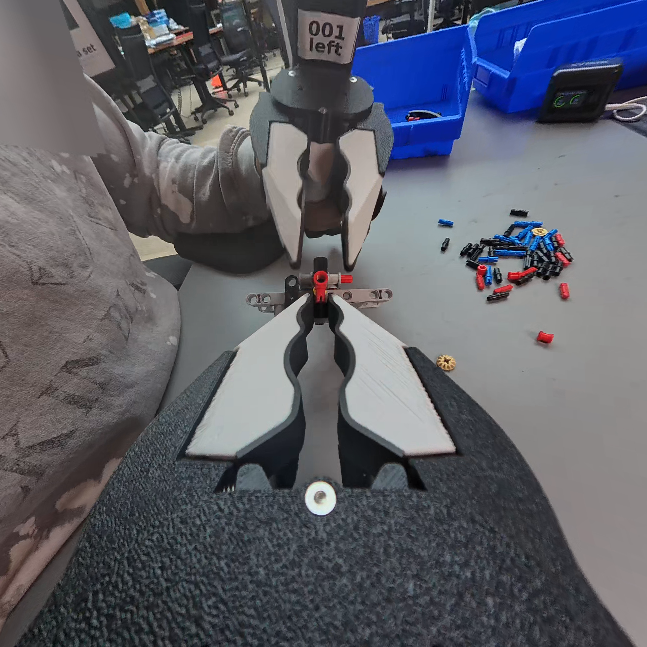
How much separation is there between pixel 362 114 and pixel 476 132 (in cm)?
37.3

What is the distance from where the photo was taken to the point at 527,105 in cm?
44.5

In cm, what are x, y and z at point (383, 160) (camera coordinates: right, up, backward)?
(3.9, 10.6, -17.6)

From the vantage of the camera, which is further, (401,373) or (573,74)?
(573,74)

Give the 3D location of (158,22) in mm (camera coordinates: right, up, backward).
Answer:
(-2054, 3761, -3387)

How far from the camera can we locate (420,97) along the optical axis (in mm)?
560

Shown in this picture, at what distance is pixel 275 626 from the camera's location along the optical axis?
0.038m

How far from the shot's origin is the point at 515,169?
34.8cm

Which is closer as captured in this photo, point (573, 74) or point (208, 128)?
point (573, 74)

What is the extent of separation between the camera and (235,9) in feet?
12.129

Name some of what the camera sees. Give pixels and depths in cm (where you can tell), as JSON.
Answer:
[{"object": "small lego assembly", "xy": [364, 293], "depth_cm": 16.2}, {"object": "white printed label", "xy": [325, 38], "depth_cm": 17.9}, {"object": "tan gear", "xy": [445, 361]}, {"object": "red bush", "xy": [545, 337], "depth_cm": 19.3}, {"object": "loose pins", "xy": [521, 252], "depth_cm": 25.0}]

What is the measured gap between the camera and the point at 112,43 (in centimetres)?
58.5

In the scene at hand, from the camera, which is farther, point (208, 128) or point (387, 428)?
point (208, 128)

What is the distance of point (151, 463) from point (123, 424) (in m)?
0.166

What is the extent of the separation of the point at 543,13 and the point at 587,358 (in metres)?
0.700

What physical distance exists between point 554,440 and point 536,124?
487 millimetres

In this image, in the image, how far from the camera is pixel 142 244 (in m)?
1.653

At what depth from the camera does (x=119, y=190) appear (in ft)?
0.945
